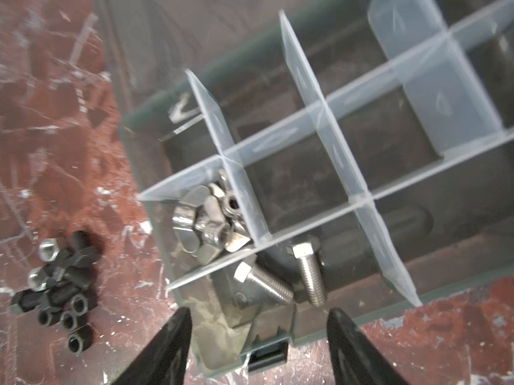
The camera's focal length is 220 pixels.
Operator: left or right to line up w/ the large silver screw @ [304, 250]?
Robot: Right.
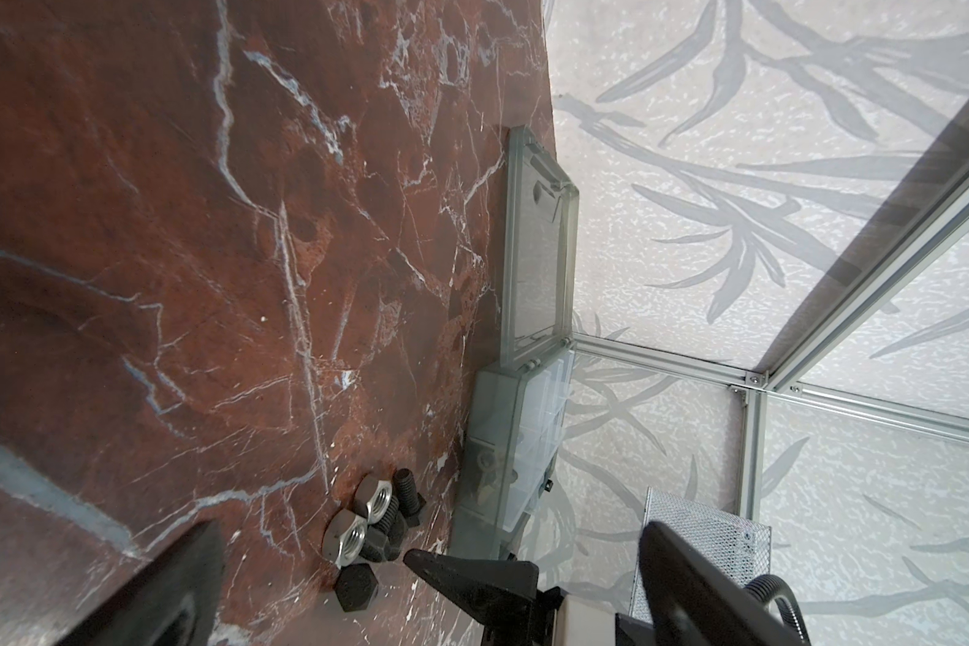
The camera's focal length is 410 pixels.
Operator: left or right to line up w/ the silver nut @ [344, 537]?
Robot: Left.
